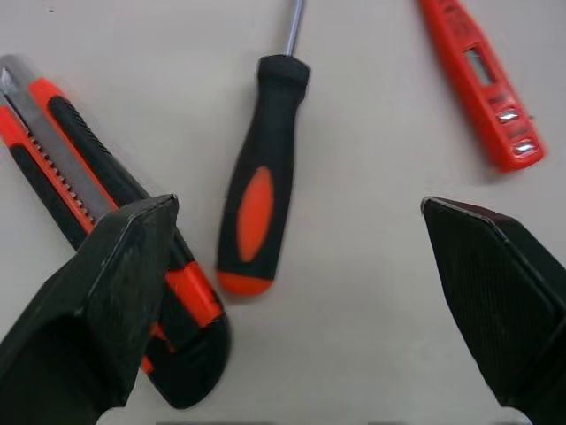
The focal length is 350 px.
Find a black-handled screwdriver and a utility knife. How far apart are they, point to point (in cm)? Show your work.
Black-handled screwdriver: at (261, 168), depth: about 14.4 cm
Utility knife: at (80, 187), depth: about 14.7 cm
Difference across the image: about 7.8 cm
Depth difference = 14.7 - 14.4 = 0.3 cm
Distance = sqrt(difference across the image^2 + depth difference^2) = sqrt(7.8^2 + 0.3^2) = 7.8 cm
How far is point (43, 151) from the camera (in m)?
0.150
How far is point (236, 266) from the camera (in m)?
0.142
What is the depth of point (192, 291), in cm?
14.1
